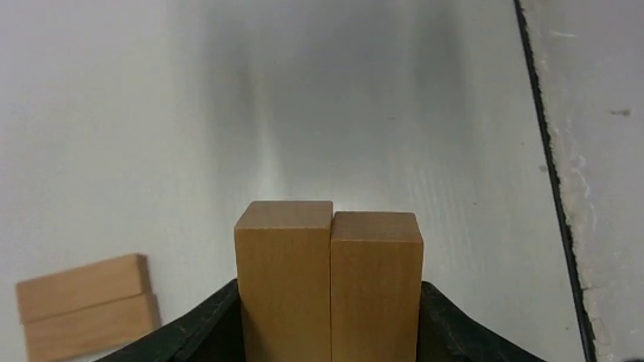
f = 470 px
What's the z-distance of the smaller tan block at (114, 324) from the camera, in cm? Approx. 26.3cm.
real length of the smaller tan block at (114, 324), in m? Approx. 0.078m.
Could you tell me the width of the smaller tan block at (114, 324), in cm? Approx. 2.4cm.
